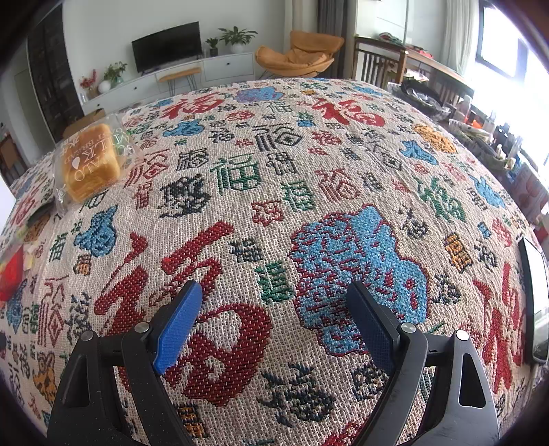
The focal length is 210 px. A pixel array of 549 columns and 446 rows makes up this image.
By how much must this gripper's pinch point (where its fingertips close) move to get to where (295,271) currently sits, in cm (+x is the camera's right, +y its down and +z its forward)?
(1.3, -0.9, -0.2)

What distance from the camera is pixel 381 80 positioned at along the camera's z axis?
142.2 cm

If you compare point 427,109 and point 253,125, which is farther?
point 427,109

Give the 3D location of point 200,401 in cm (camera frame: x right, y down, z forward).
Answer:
(-3.7, 9.2, 7.9)

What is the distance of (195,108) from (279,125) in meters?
0.17

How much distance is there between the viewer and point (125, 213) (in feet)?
0.53

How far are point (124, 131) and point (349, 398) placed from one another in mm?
305

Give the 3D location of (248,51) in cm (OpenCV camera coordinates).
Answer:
(-28.1, -215.5, 193.0)

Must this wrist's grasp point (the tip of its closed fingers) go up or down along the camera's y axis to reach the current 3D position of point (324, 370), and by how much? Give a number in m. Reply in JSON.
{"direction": "down", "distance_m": 0.038}

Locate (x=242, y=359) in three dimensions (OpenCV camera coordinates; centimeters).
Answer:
(-1.5, 6.9, 9.6)

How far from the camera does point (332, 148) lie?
0.701 ft

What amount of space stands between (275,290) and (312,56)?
6.762ft

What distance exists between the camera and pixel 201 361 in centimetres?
9.4

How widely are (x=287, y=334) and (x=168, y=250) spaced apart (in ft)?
0.32

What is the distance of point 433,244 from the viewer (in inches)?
5.27

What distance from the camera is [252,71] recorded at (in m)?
2.09

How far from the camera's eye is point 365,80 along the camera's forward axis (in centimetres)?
162.2

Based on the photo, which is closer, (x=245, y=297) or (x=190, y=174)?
(x=245, y=297)

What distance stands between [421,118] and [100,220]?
0.54m

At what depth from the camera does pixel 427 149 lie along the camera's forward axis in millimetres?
228

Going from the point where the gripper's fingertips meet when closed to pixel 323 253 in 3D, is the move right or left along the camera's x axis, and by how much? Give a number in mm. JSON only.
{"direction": "right", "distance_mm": 32}

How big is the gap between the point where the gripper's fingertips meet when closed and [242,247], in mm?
33

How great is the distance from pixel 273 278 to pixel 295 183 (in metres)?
0.09

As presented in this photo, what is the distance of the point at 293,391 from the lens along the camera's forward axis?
84 millimetres

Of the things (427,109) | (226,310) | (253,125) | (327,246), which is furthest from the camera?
(427,109)

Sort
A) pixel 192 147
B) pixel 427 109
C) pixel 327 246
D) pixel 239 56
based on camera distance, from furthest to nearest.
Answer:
pixel 239 56 > pixel 427 109 > pixel 192 147 > pixel 327 246

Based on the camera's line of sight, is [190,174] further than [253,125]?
No
